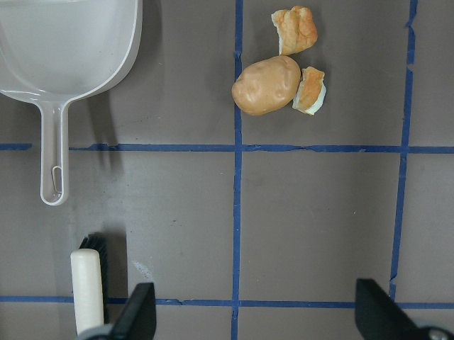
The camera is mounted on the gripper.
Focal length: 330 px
Find how much the cream dustpan is above or below the end effector axis, per the wrist camera. (in millimeters) A rough figure will do. Say it as you would aloud.
Up: one hundred ninety-two millimetres

Find how much the dustpan handle near (54, 112) is above or below the end effector axis, per the wrist camera. (in millimeters) A rough figure will do. Say it as you would aloud.
Up: one hundred millimetres

Going 100 millimetres along the direction the fingers point: short of the brush handle near (86, 267) still?
Yes

What advance is still needed to bring the fingertips level with the dustpan handle near (54, 112) in millimeters? A rough figure will do. Say it as you would aloud.
Two hundred sixty millimetres

What is the lateral distance, with direction, from the gripper tips to the brush handle near (86, 267) in millimeters? A rough figure will do. Say it as you would aloud.
Left: two hundred five millimetres

Give me the side offset to the cream dustpan, measured from the fingertips. (in millimeters) A rough figure will do. Say it as you would aloud.
Left: two hundred thirty-eight millimetres

In this picture, how far from the camera is the cream dustpan in millimeters? A rough figure will do. Say it as you would aloud.
Four hundred sixty-three millimetres

For the dustpan handle near (54, 112), what's the left/right correction for the gripper in millimeters? A rough figure will do. Say it as you would aloud.
Left: two hundred twenty-nine millimetres

